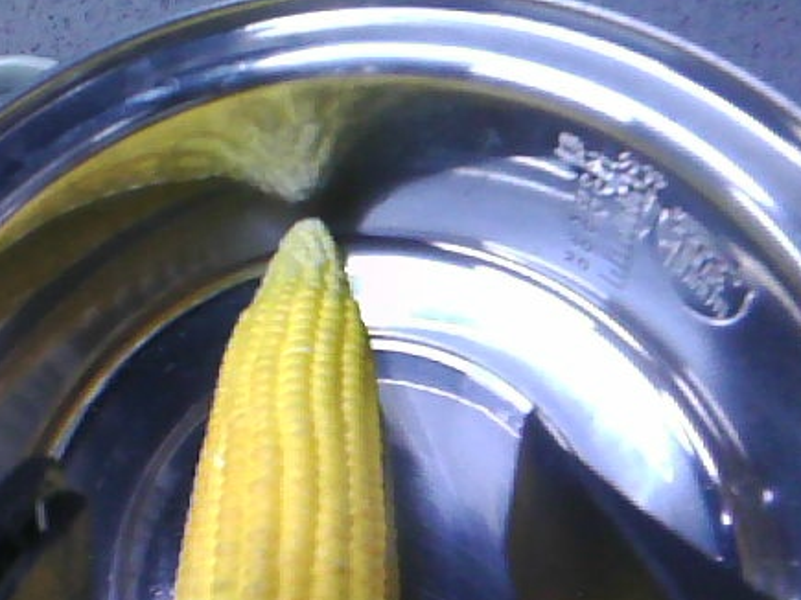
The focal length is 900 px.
In this gripper-camera shot, is the corn @ (286, 575) positioned within 1 inch of the fingertips, measured point to point? Write 1 for yes and 0 for no.
Answer:
0
If I nudge the gripper to the left, will it move toward the pot @ (597, 232)? Write 1 for yes and 0 for no.
Answer:
0
The corn @ (286, 575) doesn't move. Which direction in the frame, up or down, does the pot @ (597, 232) have to travel to reach it?
Answer:
down
